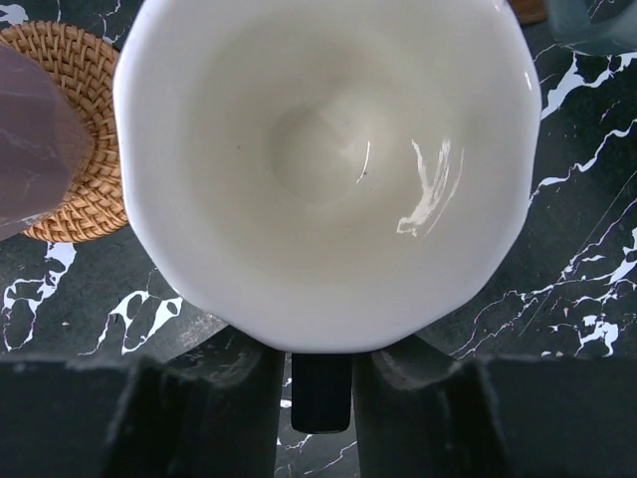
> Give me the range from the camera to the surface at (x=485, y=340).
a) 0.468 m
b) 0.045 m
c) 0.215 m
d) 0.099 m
c
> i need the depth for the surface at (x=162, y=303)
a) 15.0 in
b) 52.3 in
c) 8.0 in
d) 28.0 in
c
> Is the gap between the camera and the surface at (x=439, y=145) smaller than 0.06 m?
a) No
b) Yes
a
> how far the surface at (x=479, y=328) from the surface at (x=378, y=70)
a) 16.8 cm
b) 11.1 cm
a
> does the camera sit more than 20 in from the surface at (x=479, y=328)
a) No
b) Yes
a
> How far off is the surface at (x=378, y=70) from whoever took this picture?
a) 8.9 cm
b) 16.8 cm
a
